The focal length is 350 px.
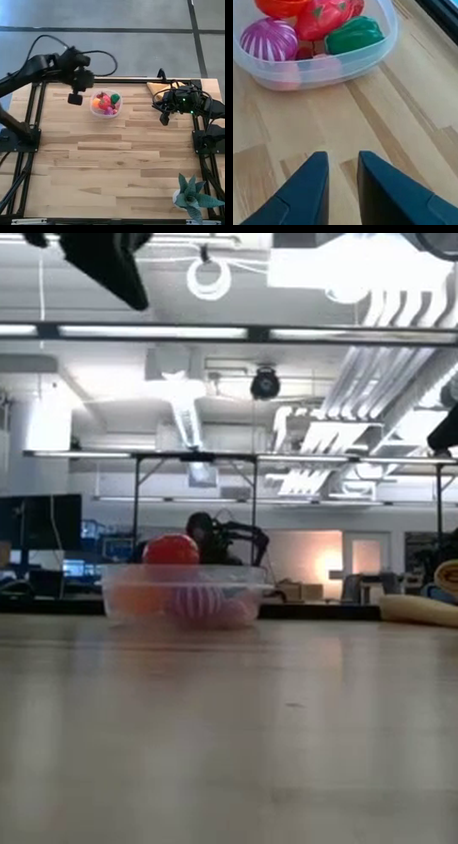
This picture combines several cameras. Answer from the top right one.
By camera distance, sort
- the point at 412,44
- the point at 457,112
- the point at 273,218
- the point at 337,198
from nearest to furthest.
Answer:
the point at 273,218
the point at 337,198
the point at 457,112
the point at 412,44

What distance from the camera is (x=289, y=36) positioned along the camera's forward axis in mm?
341

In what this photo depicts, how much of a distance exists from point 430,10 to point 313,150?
232 mm

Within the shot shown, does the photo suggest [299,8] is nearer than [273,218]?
No

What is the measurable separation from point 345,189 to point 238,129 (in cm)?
11.2

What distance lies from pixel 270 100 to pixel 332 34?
9.0 cm

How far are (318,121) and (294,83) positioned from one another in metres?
0.04

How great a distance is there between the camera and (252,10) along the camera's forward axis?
39.9 cm

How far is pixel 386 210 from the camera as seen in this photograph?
78 millimetres

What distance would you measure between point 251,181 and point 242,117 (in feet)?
0.22

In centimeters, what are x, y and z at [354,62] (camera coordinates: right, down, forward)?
(0.7, -4.6, 31.9)

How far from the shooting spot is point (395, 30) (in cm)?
34.0

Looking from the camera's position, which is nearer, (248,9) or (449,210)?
(449,210)

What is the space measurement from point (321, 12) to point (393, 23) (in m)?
0.07

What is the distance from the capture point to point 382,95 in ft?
1.14

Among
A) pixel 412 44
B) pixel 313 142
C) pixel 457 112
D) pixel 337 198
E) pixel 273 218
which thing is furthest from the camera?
pixel 412 44

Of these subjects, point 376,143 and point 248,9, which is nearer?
point 376,143

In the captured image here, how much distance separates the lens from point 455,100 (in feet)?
1.15

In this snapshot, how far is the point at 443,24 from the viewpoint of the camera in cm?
40.7

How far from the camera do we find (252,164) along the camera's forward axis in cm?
29.5

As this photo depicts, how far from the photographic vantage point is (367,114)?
33.4 cm

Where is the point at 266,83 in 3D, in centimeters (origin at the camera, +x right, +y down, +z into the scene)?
(-7.7, -2.8, 33.3)

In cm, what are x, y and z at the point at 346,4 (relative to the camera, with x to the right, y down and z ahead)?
(0.0, -11.0, 35.6)
